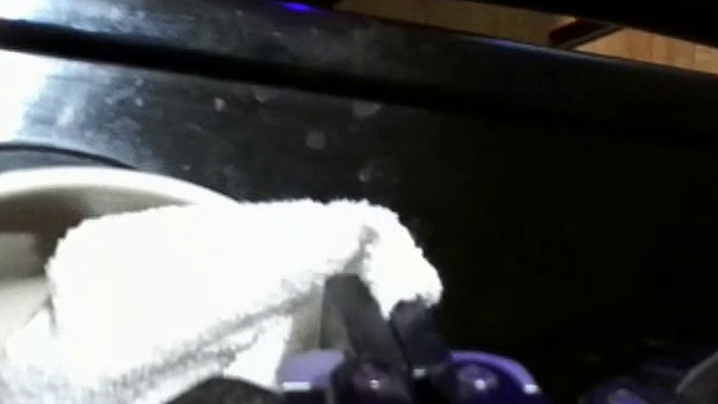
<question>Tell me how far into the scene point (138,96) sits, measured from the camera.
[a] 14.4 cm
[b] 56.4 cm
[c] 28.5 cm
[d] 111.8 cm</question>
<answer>[c] 28.5 cm</answer>
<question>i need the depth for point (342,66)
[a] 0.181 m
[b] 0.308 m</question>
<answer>[b] 0.308 m</answer>
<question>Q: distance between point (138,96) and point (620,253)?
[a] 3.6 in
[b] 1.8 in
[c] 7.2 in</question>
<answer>[c] 7.2 in</answer>
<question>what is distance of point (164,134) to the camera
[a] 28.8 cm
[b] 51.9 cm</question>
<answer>[a] 28.8 cm</answer>
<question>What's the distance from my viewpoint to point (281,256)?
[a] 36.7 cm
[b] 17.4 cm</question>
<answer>[b] 17.4 cm</answer>
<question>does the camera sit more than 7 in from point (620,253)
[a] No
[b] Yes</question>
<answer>[b] Yes</answer>
